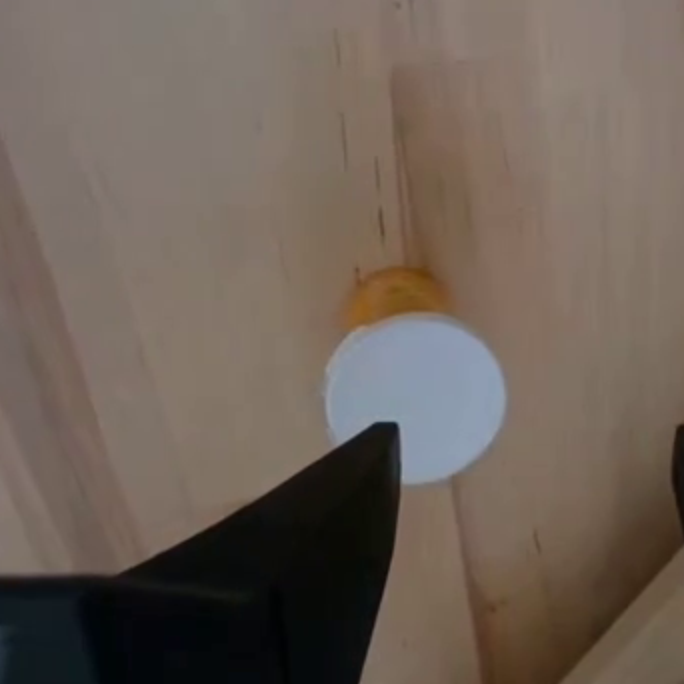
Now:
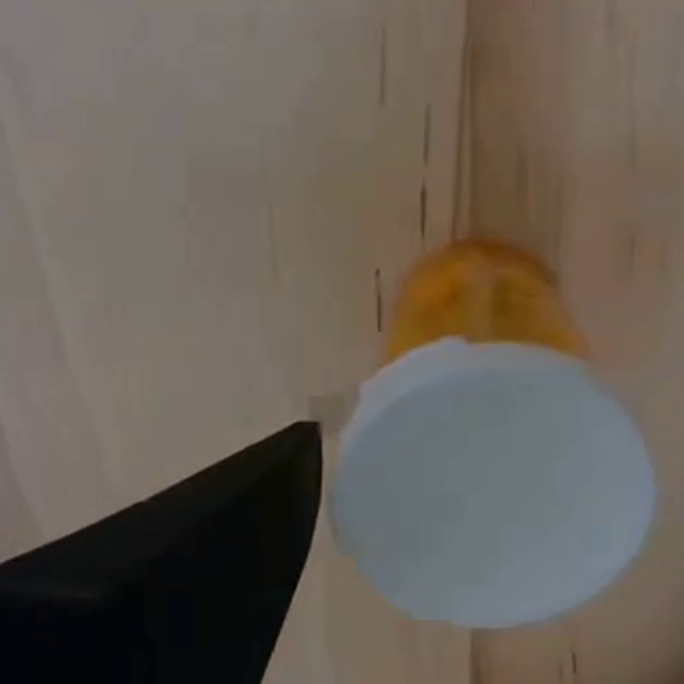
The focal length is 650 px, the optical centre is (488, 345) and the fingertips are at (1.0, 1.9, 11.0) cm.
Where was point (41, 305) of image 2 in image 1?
[124, 321]
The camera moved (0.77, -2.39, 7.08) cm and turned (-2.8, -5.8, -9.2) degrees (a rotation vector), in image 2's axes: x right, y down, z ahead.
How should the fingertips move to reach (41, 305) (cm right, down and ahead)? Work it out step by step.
Match in image 1: (124, 321)
Lens distortion: small
Corrected for the turn = (124, 321) rotated by (2.8, 5.8, 9.2) degrees = (215, 241)
Shift in x = 215 - 41 = 174 px
Pixels from centre = 215 - 488 = -273 px
Depth = (focal length * move right - pixels from centre * move ahead) / shift = (650 * 0.77 - (-273) * 7.08) / 174 = (500.5 - (-1932.84)) / 174 = 2433.34 / 174 = 14.0 cm
Right of the camera ≈ -9.8 cm
Down from the camera ≈ -0.9 cm
Offset = (right, down, depth) - fingertips = (-9.8, -0.9, 14.0) - (1.0, 1.9, 11.0) = (-10.8, -2.8, 3.0) cm
Would the fingertips close on that exact spot? no
